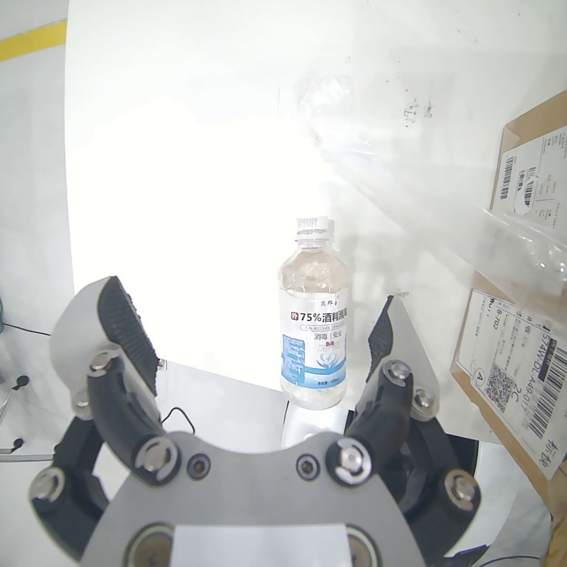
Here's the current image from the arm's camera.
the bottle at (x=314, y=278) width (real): 60 mm
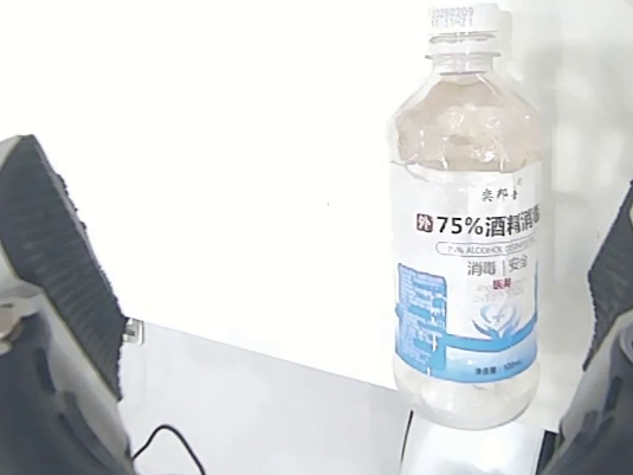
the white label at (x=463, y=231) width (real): 58 mm
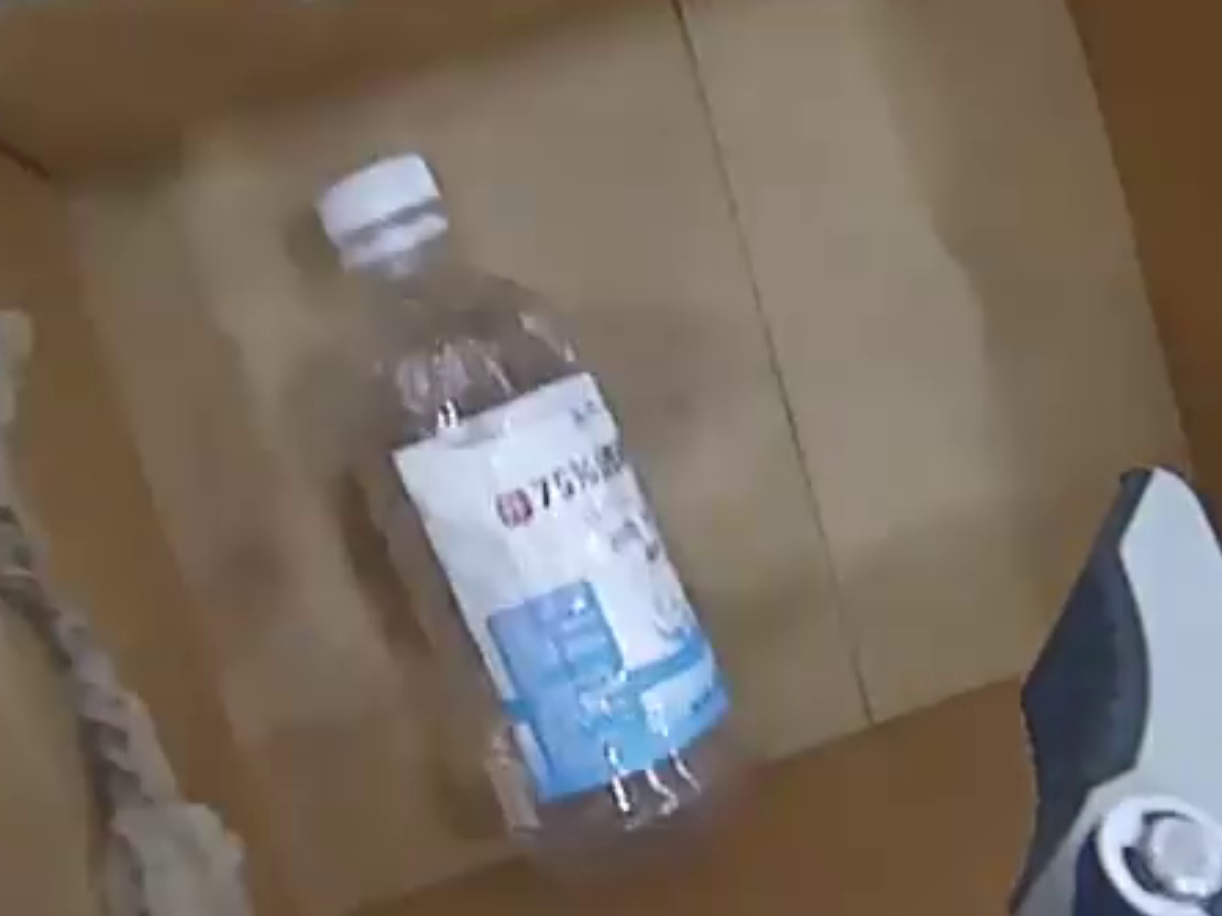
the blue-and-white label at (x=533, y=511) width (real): 51 mm
